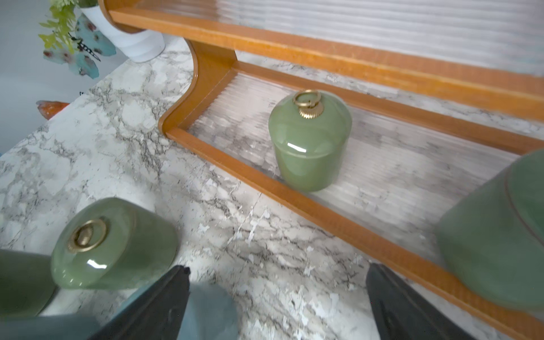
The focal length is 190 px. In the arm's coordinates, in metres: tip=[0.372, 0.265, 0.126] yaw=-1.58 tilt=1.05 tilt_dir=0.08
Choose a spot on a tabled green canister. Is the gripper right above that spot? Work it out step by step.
Tabled green canister: at (310, 117)
Going straight down, the gripper lands at: (295, 290)
Gap right in the image ≈ 0.024 m
Gap up in the image ≈ 0.111 m
Image right, in the arm's axes = (cos(yaw), sin(yaw)) = (cos(-1.58), sin(-1.58)) = (-0.009, -1.000)
Image up, in the arm's axes = (-sin(yaw), cos(yaw)) = (1.000, -0.009)
Move = gap right × image right + gap up × image up = 0.024 × (-0.009, -1.000) + 0.111 × (1.000, -0.009) = (0.111, -0.025) m
Goal = tip + move = (0.372, 0.265) + (0.111, -0.025) = (0.483, 0.240) m
Length of the move = √(0.111² + (-0.025)²) = 0.114 m
Lined up (within 0.02 m)? 0.114 ≥ 0.02, so no
